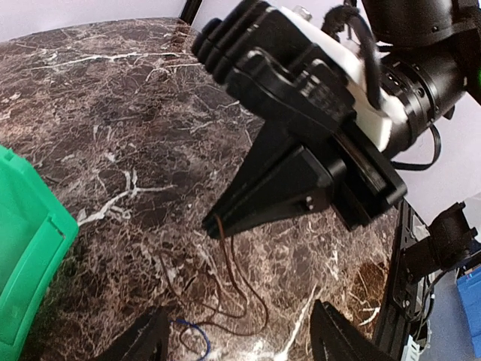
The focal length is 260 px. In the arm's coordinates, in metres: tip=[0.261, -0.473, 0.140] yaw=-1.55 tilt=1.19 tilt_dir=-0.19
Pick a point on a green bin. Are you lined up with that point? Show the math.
Green bin: pixel (39, 231)
Going straight down, the gripper lands at: (170, 340)
Gap right in the picture: about -0.112 m
Gap up in the picture: about 0.046 m
Picture right, in the arm's axes = (cos(yaw), sin(yaw)) = (cos(-1.55), sin(-1.55)) = (0.021, -1.000)
Picture up, in the arm's axes = (-sin(yaw), cos(yaw)) = (1.000, 0.021)
Move = gap right * picture right + gap up * picture up = -0.112 * (0.021, -1.000) + 0.046 * (1.000, 0.021) = (0.044, 0.113) m
New position = tip + move = (0.261, -0.473) + (0.044, 0.113) = (0.305, -0.360) m
Length of the move = sqrt(0.044^2 + 0.113^2) = 0.121 m
Lined up (within 0.02 m)? 0.121 >= 0.02, so no
